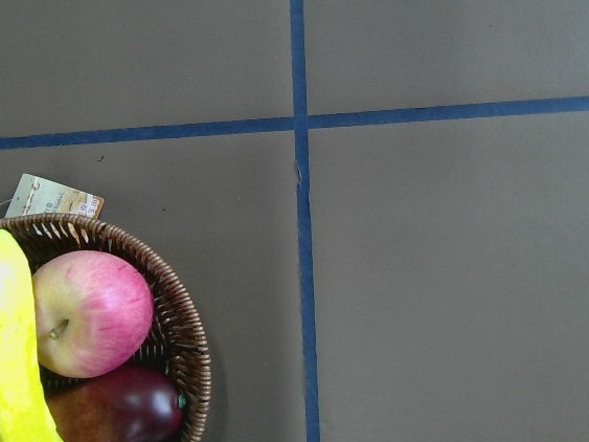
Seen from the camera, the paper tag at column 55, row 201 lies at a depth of 38.0 centimeters.
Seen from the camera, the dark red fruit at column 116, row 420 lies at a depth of 31.4 centimeters.
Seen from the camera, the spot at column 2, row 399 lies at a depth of 26.5 centimeters.
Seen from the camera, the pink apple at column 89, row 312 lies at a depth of 29.5 centimeters.
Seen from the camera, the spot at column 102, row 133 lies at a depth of 38.4 centimeters.
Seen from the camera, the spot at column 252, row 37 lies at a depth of 37.1 centimeters.
